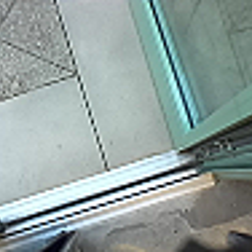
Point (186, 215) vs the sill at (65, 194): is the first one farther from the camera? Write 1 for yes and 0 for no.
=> 0
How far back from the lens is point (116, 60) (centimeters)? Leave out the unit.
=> 118.3
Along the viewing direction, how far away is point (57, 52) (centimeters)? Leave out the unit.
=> 118.5
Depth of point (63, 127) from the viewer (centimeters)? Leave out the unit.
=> 112.4
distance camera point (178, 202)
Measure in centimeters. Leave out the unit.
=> 91.4
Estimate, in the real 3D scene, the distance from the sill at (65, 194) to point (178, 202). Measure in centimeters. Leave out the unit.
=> 49.7
